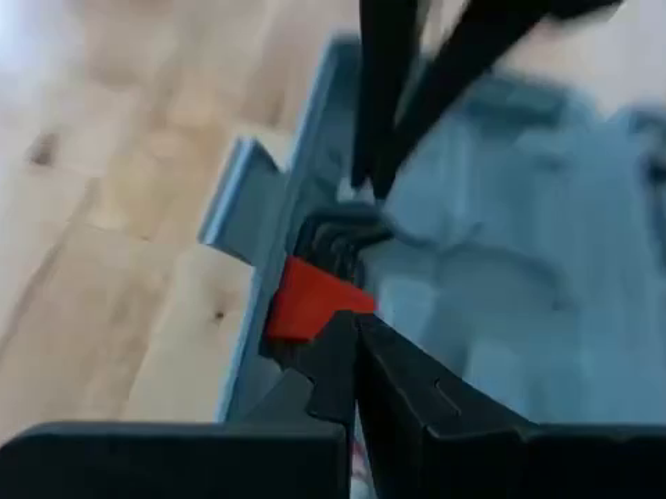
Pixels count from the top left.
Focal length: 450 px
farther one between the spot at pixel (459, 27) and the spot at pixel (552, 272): spot at pixel (552, 272)
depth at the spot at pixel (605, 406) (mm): 169
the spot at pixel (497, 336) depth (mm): 182
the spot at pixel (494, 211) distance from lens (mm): 205
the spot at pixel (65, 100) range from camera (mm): 203
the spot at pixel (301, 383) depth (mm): 69
